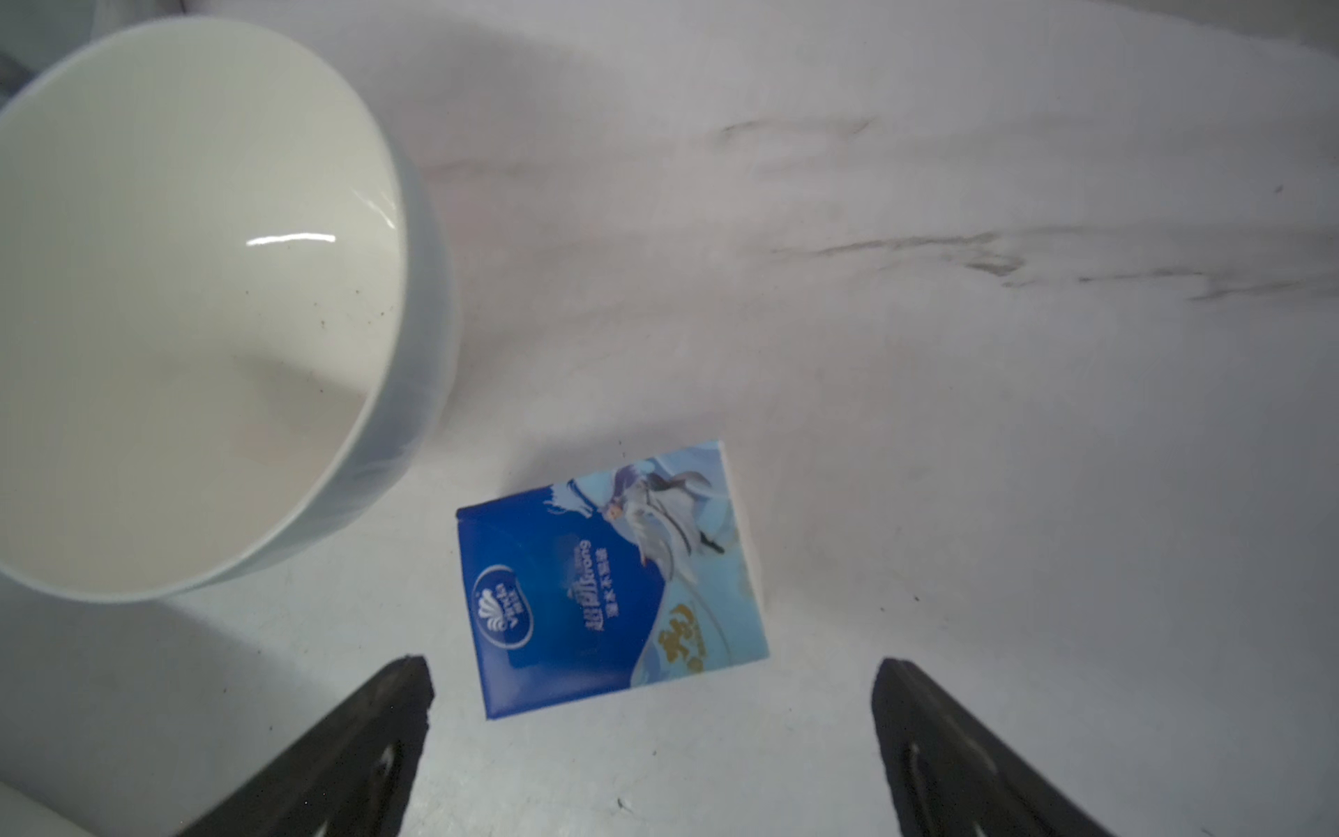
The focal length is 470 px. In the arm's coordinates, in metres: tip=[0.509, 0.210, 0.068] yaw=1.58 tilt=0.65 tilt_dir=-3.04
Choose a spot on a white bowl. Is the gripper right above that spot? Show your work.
White bowl: pixel (230, 341)
Spot straight below the gripper: (659, 667)
Gap right in the image ≈ -0.142 m
Gap up in the image ≈ 0.083 m
Image right, in the arm's axes = (cos(yaw), sin(yaw)) = (cos(1.58), sin(1.58)) = (-0.009, 1.000)
Image up, in the arm's axes = (-sin(yaw), cos(yaw)) = (-1.000, -0.009)
Move = gap right × image right + gap up × image up = -0.142 × (-0.009, 1.000) + 0.083 × (-1.000, -0.009) = (-0.082, -0.143) m
Target = tip + move = (0.509, 0.210) + (-0.082, -0.143) = (0.427, 0.067) m
Distance to move = √((-0.082)² + (-0.143)²) = 0.165 m
Lined up (within 0.02 m)? 0.165 ≥ 0.02, so no
